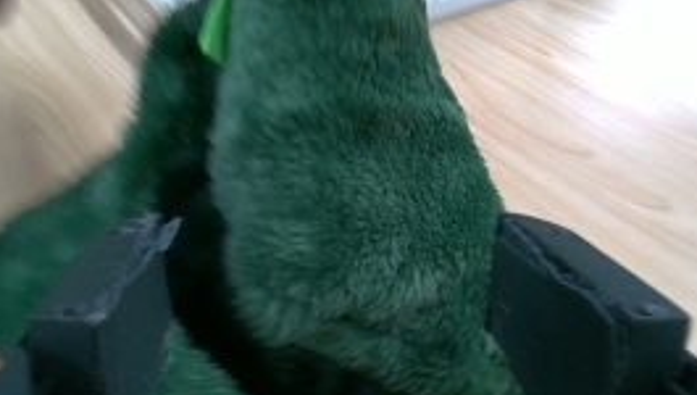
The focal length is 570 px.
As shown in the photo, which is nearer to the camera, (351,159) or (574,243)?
(574,243)

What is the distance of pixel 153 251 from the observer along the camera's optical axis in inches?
3.30

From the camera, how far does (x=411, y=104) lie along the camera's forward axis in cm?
12.2

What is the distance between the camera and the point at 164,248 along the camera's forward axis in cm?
8.8

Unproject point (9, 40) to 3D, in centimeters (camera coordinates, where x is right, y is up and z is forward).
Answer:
(-20.7, 9.6, 33.2)

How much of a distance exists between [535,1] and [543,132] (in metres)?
0.15

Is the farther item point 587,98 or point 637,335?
point 587,98

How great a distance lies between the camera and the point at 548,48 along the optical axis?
36.6cm

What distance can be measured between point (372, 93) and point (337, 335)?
51mm

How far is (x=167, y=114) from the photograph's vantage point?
13.7 cm

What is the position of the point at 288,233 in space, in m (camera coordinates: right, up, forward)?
(-0.013, -0.007, 0.116)

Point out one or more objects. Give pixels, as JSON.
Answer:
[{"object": "plush toy", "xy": [345, 209]}]

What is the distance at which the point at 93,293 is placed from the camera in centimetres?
7.0

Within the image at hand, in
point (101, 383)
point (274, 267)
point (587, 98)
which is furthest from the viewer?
point (587, 98)

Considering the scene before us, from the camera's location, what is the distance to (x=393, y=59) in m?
0.12

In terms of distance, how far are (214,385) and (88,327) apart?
0.07m

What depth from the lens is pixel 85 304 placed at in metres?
0.07

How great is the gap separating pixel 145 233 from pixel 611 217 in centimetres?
22.5
